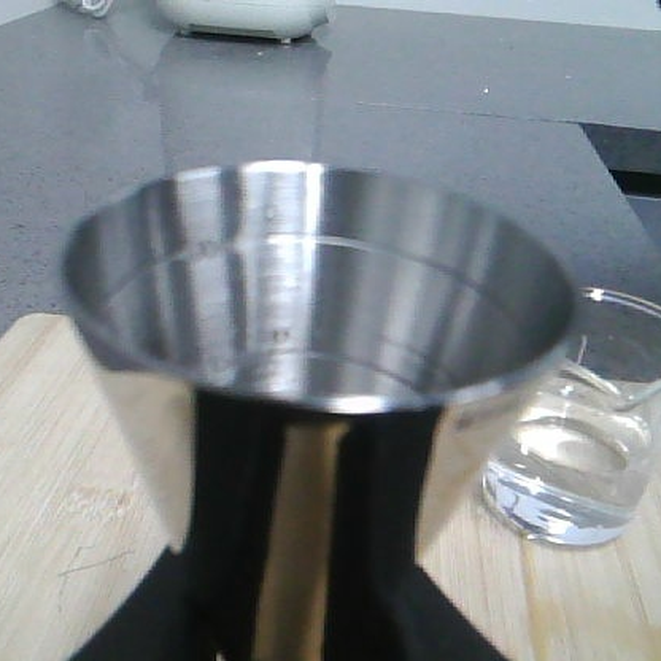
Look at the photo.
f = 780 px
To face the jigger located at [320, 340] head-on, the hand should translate 4mm to the right and 39mm up.
